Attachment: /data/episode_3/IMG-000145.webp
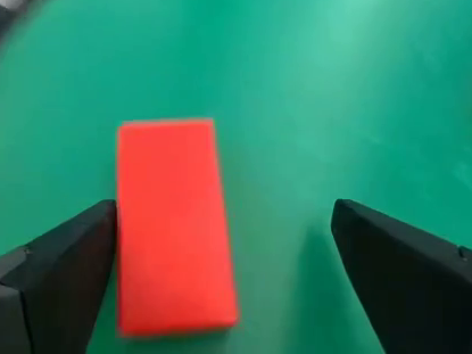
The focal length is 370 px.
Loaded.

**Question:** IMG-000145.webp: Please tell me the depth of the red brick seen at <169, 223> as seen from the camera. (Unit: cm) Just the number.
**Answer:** 9.6

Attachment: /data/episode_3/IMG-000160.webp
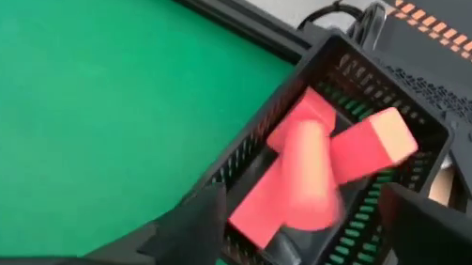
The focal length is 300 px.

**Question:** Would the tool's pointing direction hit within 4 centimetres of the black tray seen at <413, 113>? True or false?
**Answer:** false

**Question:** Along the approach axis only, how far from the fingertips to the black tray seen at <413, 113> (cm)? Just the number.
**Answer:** 11.0

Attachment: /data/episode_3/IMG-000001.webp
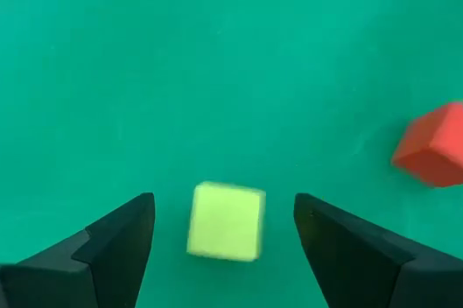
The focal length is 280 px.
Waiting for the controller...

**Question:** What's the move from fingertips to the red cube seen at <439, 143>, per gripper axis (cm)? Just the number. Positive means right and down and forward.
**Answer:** 10.3, -1.8, 3.0

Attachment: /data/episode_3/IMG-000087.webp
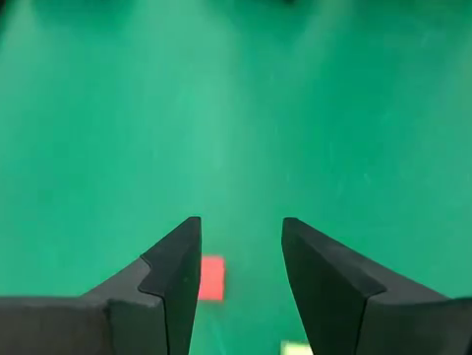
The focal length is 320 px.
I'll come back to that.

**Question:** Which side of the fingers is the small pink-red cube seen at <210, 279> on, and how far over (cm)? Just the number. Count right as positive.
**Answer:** -1.2

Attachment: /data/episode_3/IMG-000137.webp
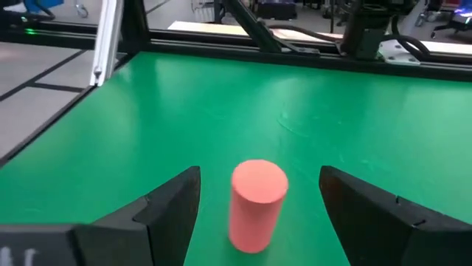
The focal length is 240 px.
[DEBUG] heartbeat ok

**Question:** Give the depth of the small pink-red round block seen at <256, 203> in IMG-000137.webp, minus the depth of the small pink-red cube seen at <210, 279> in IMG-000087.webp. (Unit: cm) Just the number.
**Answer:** -14.1

